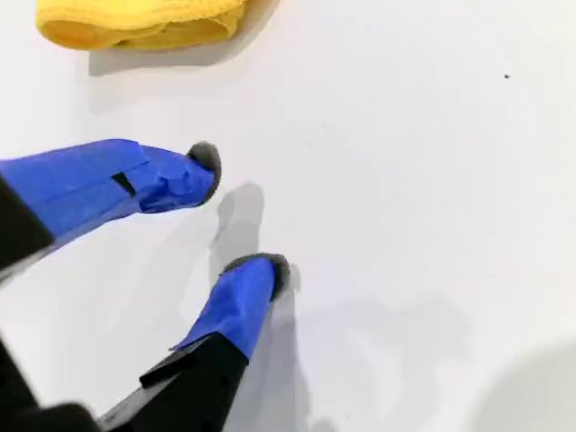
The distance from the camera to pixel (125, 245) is 21 centimetres.
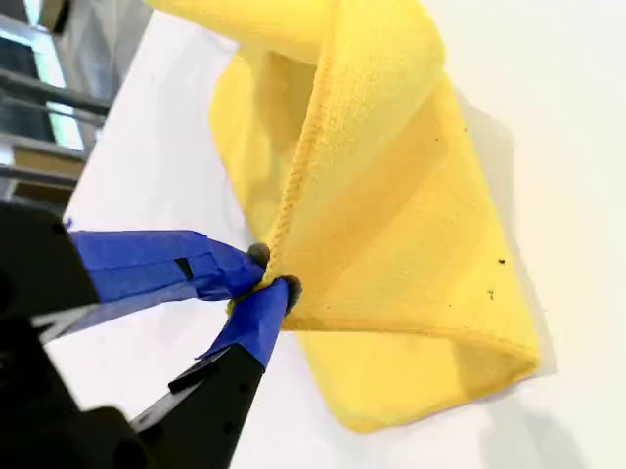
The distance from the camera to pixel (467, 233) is 24 centimetres.
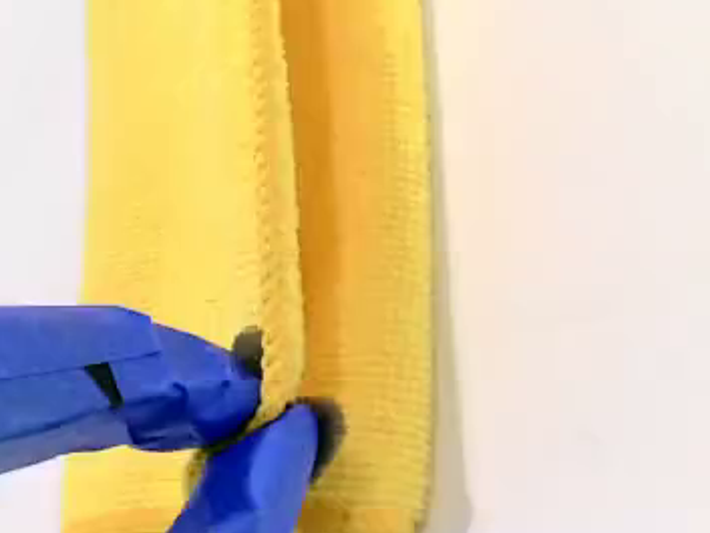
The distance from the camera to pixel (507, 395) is 16 centimetres.
